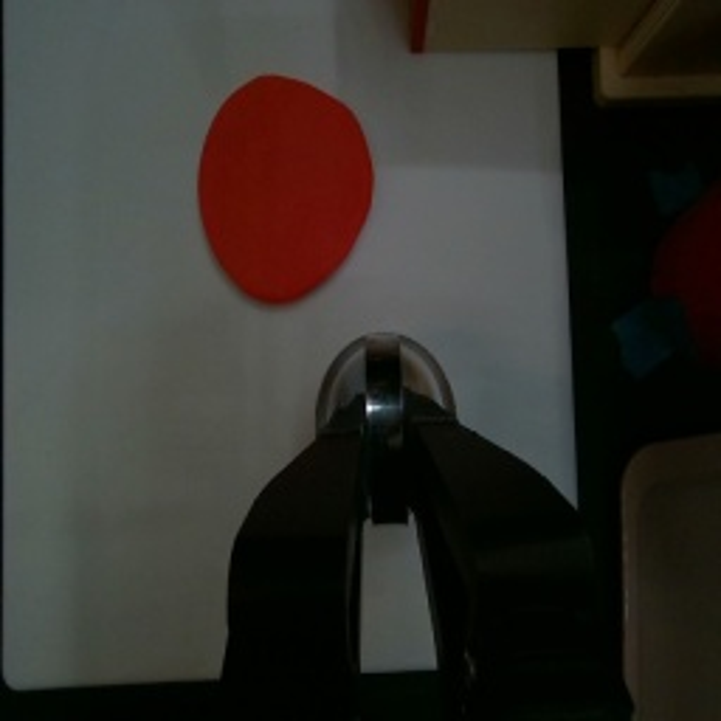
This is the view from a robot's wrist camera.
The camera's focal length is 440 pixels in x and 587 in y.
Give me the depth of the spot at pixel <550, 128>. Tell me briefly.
Close to 22.0 cm.

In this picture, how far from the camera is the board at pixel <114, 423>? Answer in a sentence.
The board at pixel <114, 423> sits about 21.4 cm away.

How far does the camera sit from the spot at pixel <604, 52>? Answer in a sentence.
I'd say 22.2 cm.

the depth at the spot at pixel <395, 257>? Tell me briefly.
Looks like 21.7 cm.

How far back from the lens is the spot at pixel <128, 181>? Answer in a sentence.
I'd estimate 22.1 cm.

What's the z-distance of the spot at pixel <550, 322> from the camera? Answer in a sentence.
It's roughly 21.5 cm from the lens.

